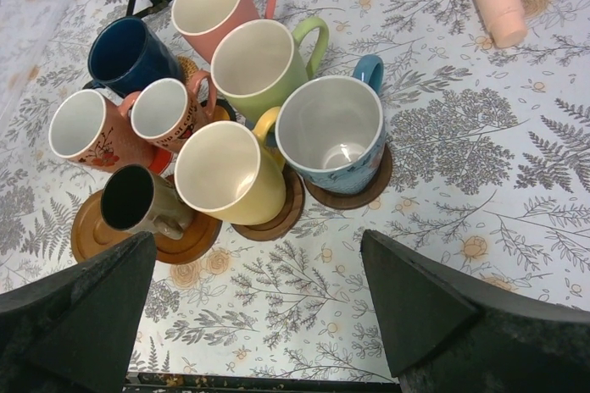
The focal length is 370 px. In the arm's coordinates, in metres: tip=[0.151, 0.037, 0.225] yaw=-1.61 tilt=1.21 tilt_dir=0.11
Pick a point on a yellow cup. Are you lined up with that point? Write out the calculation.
Yellow cup: pixel (227, 174)
Spot straight below the gripper: (348, 278)
Gap right in the image ~ -0.107 m
Gap up in the image ~ 0.104 m
Image right, in the arm's axes = (cos(yaw), sin(yaw)) = (cos(-1.61), sin(-1.61)) = (-0.039, -0.999)
Image up, in the arm's axes = (-sin(yaw), cos(yaw)) = (0.999, -0.039)
Move = gap right * image right + gap up * image up = -0.107 * (-0.039, -0.999) + 0.104 * (0.999, -0.039) = (0.108, 0.103) m
Goal = tip + move = (0.151, 0.037) + (0.108, 0.103) = (0.259, 0.140) m
Distance to move = sqrt(0.108**2 + 0.103**2) = 0.149 m
Lined up (within 0.02 m)? 0.149 >= 0.02, so no
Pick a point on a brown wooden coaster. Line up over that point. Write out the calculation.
Brown wooden coaster: pixel (339, 202)
Spot straight below the gripper: (348, 278)
Gap right in the image ~ -0.003 m
Gap up in the image ~ 0.074 m
Image right, in the arm's axes = (cos(yaw), sin(yaw)) = (cos(-1.61), sin(-1.61)) = (-0.039, -0.999)
Image up, in the arm's axes = (-sin(yaw), cos(yaw)) = (0.999, -0.039)
Move = gap right * image right + gap up * image up = -0.003 * (-0.039, -0.999) + 0.074 * (0.999, -0.039) = (0.074, 0.000) m
Goal = tip + move = (0.151, 0.037) + (0.074, 0.000) = (0.225, 0.037) m
Distance to move = sqrt(0.074**2 + 0.000**2) = 0.074 m
Lined up to begin with (within 0.02 m)? 0.074 >= 0.02, so no
